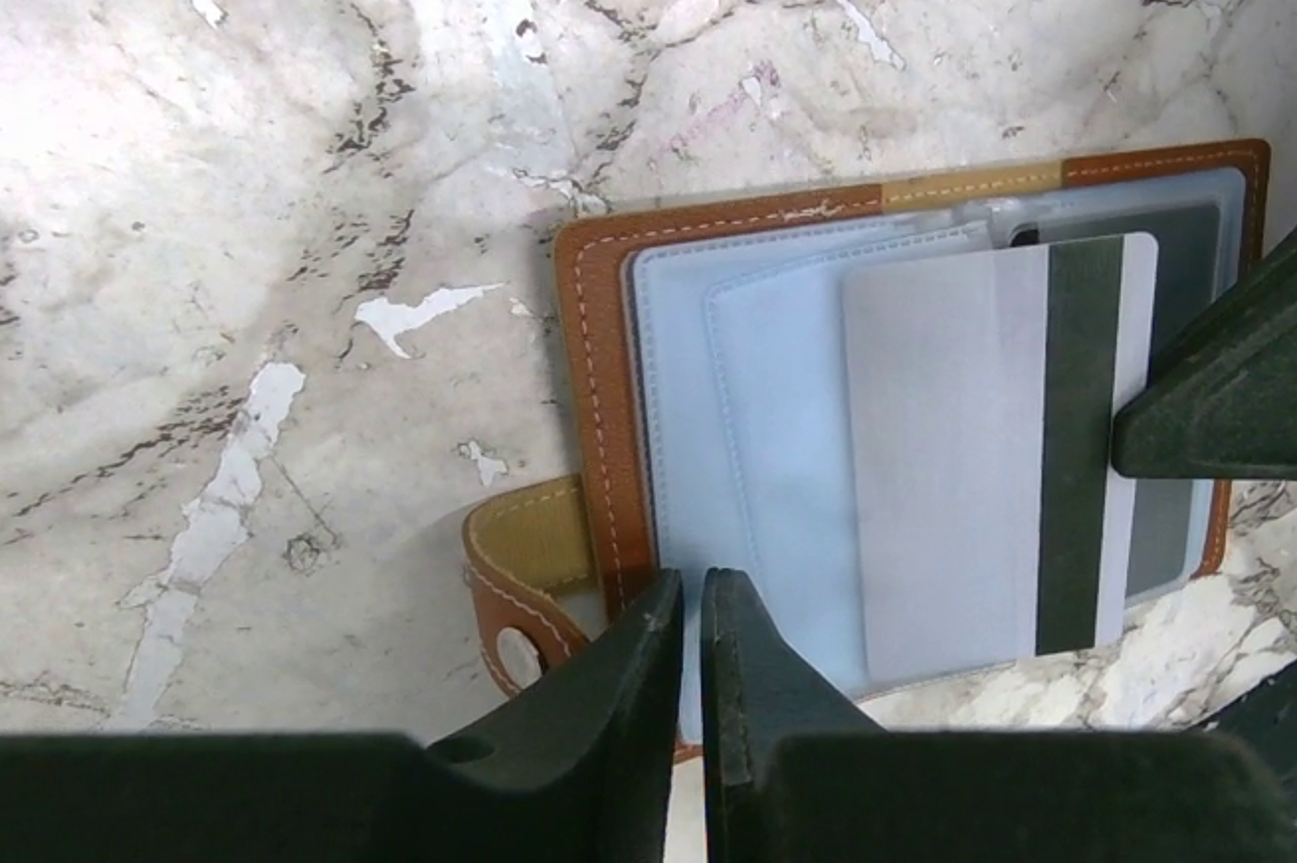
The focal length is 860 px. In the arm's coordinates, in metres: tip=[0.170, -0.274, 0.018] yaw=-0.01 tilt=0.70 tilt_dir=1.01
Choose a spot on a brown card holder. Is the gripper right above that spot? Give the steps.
Brown card holder: at (563, 533)
Where the gripper would land: (673, 565)
Gap right in the picture ≈ -0.021 m
Gap up in the picture ≈ 0.011 m
Picture right, in the arm's axes = (cos(yaw), sin(yaw)) = (cos(-0.01), sin(-0.01)) = (1.000, -0.010)
Picture up, in the arm's axes = (-sin(yaw), cos(yaw)) = (0.010, 1.000)
Move = gap right × picture right + gap up × picture up = -0.021 × (1.000, -0.010) + 0.011 × (0.010, 1.000) = (-0.021, 0.011) m
Target = tip + move = (0.170, -0.274) + (-0.021, 0.011) = (0.149, -0.263) m
Length of the move = √((-0.021)² + 0.011²) = 0.024 m
Lined up (within 0.02 m)? 0.024 ≥ 0.02, so no
